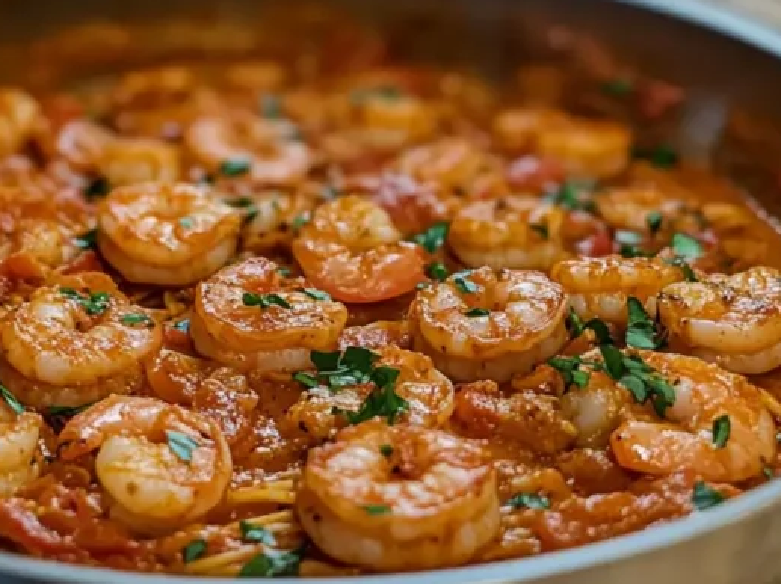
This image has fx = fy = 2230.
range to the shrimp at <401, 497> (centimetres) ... 47.6
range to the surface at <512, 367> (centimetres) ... 57.2
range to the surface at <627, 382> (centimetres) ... 55.2
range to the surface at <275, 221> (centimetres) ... 63.9
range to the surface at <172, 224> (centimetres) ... 62.0
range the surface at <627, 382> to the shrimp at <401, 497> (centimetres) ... 9.9
